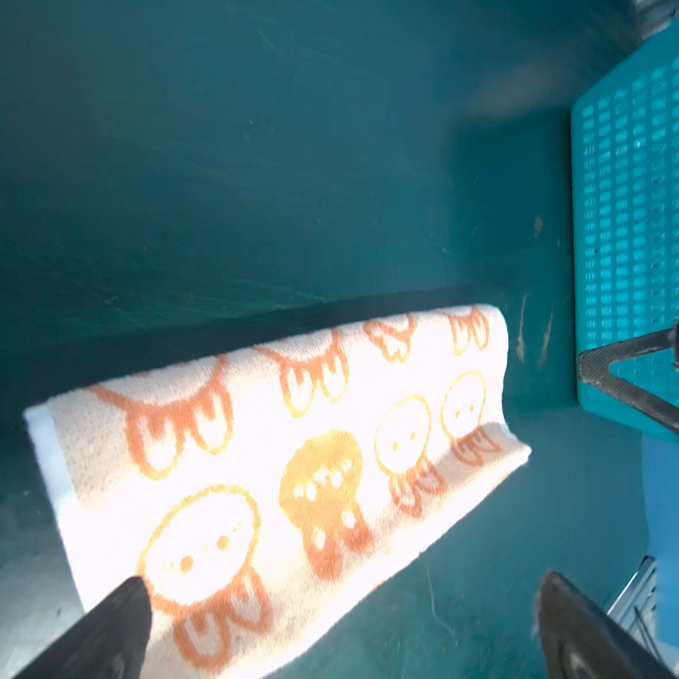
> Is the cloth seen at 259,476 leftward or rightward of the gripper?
left
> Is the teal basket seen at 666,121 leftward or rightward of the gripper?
right
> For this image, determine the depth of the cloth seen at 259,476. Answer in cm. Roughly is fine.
about 16 cm
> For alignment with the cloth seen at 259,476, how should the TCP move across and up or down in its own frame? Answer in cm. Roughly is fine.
left 3 cm and down 3 cm
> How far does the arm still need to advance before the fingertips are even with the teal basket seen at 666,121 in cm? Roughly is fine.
about 27 cm
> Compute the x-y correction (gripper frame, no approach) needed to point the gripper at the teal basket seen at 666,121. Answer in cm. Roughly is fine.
right 25 cm and up 10 cm
